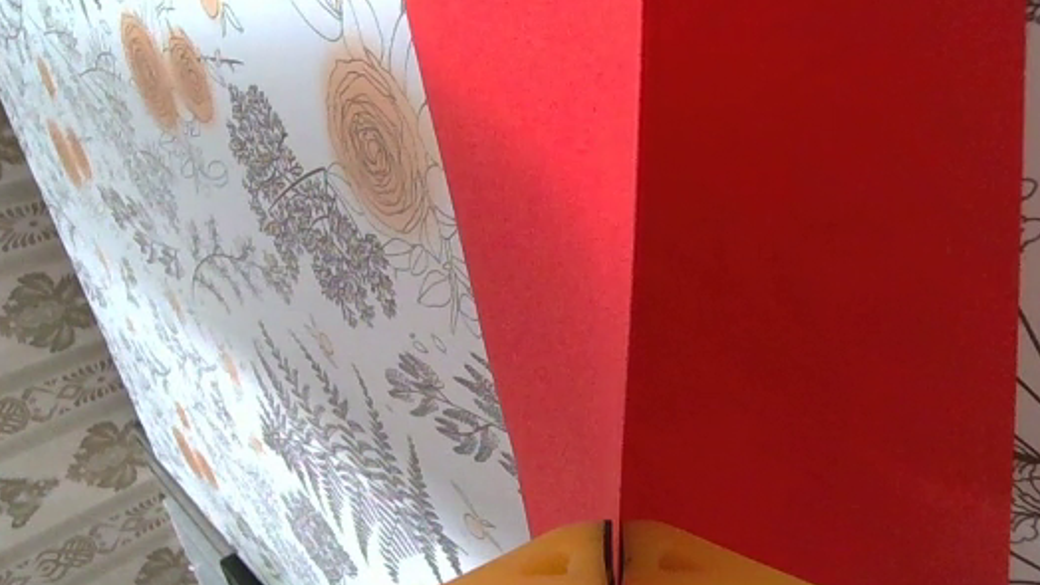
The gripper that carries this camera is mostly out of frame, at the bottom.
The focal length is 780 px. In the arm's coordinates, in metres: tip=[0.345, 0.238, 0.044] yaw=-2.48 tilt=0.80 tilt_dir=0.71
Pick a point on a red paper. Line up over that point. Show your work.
Red paper: pixel (824, 32)
Spot straight below the gripper: (756, 443)
Gap right in the picture ≈ 0.003 m
Gap up in the picture ≈ 0.058 m
Picture right, in the arm's axes = (cos(yaw), sin(yaw)) = (cos(-2.48), sin(-2.48)) = (-0.789, -0.614)
Picture up, in the arm's axes = (-sin(yaw), cos(yaw)) = (0.614, -0.789)
Move = gap right × picture right + gap up × picture up = 0.003 × (-0.789, -0.614) + 0.058 × (0.614, -0.789) = (0.033, -0.048) m
New position = tip + move = (0.345, 0.238) + (0.033, -0.048) = (0.378, 0.190) m
Length of the move = √(0.033² + (-0.048)²) = 0.058 m
Lined up to begin with (within 0.02 m)? 0.058 ≥ 0.02, so no
